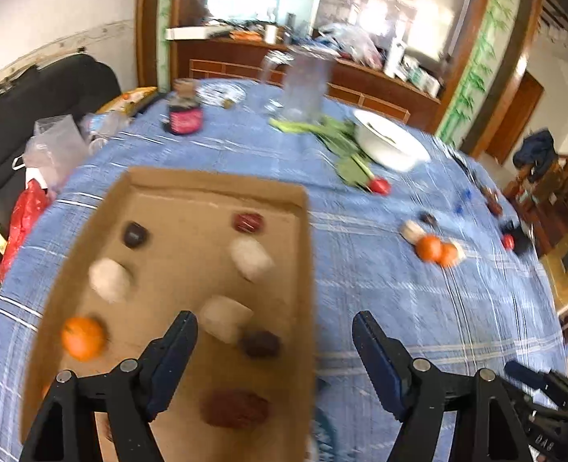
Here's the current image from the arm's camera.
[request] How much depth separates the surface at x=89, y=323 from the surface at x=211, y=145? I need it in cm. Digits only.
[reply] 20.8
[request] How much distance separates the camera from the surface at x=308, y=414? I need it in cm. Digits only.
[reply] 12.2
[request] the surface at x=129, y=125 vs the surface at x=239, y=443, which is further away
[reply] surface at x=129, y=125
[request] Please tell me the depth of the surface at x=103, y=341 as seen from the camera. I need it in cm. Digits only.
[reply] 14.0
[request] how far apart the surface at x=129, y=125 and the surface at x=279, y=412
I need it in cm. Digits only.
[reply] 45.9
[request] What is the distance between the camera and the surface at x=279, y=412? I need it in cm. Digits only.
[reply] 14.5
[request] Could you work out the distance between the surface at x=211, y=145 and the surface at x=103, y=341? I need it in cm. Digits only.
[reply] 29.6
